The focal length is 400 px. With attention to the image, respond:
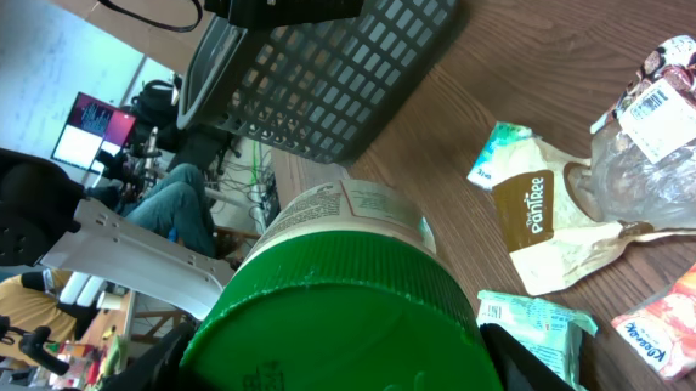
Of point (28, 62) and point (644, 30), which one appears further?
point (28, 62)

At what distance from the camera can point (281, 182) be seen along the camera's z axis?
89.5 centimetres

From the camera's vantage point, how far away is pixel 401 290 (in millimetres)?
67

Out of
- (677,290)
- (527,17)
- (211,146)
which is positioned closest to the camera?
(677,290)

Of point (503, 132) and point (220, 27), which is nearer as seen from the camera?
point (503, 132)

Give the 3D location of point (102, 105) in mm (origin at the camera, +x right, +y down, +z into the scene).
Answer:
(-2306, -851, 3697)

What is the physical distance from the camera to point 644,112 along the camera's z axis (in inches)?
11.41

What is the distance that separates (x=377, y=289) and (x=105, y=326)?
2.506m

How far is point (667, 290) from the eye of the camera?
0.892 feet

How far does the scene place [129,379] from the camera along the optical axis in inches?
2.51

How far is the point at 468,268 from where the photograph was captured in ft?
1.415

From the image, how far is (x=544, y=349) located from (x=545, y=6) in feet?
1.355

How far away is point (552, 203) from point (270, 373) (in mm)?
324

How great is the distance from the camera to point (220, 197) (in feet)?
10.248

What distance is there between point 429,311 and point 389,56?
0.552 metres

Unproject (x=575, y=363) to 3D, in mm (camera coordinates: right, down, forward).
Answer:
(175, 130, 298)

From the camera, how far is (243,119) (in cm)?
54.6

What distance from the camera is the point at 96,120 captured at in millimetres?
3722

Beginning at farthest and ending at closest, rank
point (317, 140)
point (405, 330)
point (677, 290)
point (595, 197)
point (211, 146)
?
point (211, 146)
point (317, 140)
point (595, 197)
point (677, 290)
point (405, 330)

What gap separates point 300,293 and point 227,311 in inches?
0.54

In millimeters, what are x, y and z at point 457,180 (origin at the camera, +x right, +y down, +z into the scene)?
(137, -19, 493)

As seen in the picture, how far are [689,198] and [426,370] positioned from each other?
0.300 m

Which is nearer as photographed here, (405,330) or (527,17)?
(405,330)
